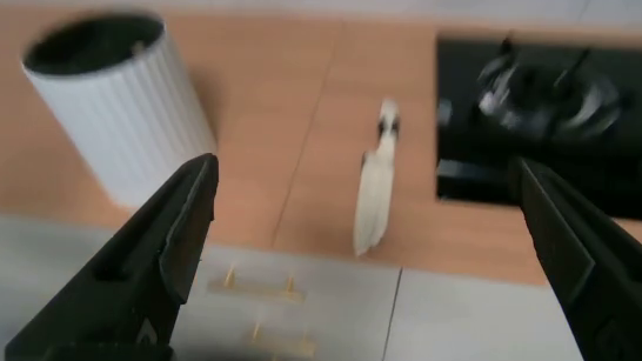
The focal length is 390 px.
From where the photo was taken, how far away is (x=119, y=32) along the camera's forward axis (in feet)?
1.510

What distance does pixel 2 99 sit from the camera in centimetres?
70.3

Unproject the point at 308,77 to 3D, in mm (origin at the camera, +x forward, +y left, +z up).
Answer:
(703, 22, 190)

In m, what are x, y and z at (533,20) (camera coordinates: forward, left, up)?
(0.801, -0.458, 0.345)

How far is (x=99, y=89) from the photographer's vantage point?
1.251 ft

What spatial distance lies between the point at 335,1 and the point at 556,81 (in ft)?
1.587

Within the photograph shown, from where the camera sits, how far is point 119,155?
0.445 meters

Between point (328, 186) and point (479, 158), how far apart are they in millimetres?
227

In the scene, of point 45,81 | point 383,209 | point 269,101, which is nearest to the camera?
point 45,81

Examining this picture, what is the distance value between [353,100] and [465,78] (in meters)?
0.211

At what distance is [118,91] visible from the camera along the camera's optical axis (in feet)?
1.278

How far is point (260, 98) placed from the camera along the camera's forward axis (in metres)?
0.668

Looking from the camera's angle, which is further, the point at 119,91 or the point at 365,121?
the point at 365,121

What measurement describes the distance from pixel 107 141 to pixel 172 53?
0.393ft

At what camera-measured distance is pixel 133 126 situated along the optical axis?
1.390 feet

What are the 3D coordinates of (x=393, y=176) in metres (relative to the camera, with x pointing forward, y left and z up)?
(0.544, -0.103, 0.005)

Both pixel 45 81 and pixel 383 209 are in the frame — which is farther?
pixel 383 209

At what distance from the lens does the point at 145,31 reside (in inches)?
17.99

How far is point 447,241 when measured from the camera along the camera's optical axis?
1.564 feet

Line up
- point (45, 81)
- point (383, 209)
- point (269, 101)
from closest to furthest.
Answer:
point (45, 81) < point (383, 209) < point (269, 101)

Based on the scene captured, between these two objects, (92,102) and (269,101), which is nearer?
(92,102)

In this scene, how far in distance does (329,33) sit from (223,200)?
0.450 metres

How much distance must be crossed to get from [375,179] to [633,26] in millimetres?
710
